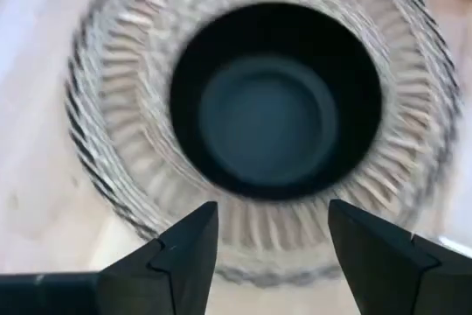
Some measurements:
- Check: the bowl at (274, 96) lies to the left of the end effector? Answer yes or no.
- No
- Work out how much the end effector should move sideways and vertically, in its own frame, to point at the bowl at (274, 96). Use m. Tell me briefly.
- You'd move 0.017m to the right and 0.021m up.
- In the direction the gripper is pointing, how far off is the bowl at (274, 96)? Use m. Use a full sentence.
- Measured along the approach axis, the fingertips are short of the bowl at (274, 96) by 0.172m.
